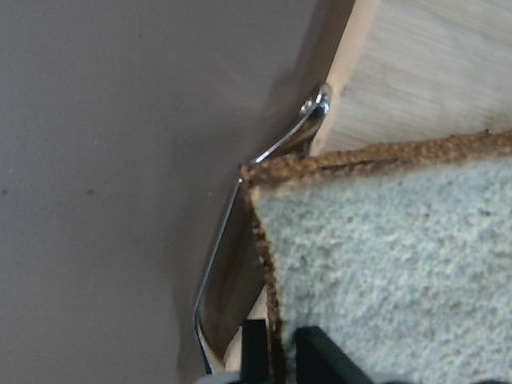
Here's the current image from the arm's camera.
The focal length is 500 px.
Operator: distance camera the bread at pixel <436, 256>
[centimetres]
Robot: 14.7
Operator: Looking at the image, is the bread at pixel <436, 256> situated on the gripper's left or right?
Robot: right
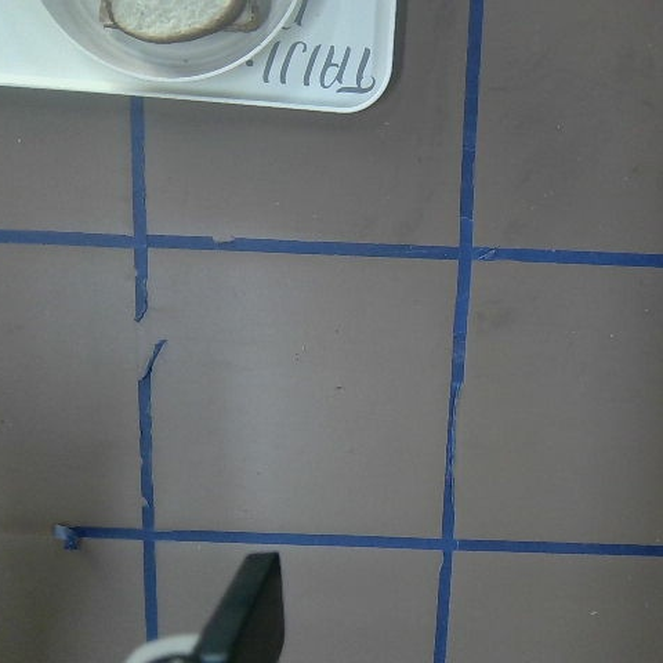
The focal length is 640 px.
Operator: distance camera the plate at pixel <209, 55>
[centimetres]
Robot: 45.7
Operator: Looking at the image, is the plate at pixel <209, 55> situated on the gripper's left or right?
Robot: left
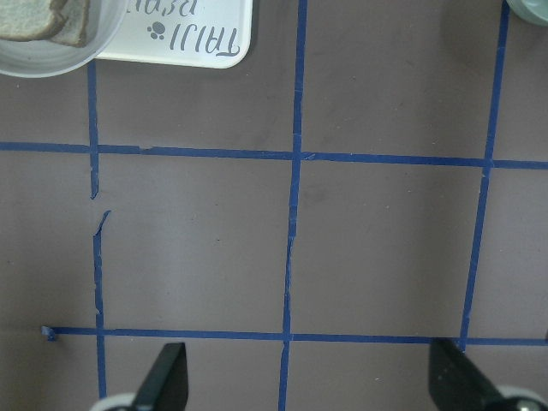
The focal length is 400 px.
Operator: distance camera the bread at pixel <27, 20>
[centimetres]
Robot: 33.7
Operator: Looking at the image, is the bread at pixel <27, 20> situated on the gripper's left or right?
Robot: left
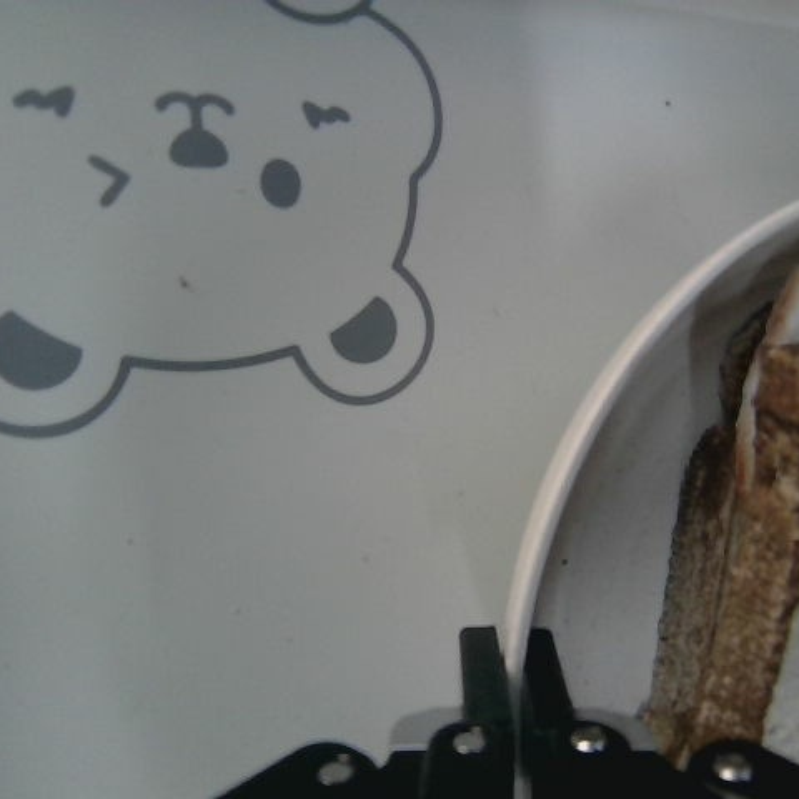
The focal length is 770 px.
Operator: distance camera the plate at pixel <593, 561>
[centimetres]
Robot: 19.3
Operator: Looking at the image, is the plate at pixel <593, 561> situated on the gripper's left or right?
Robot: right
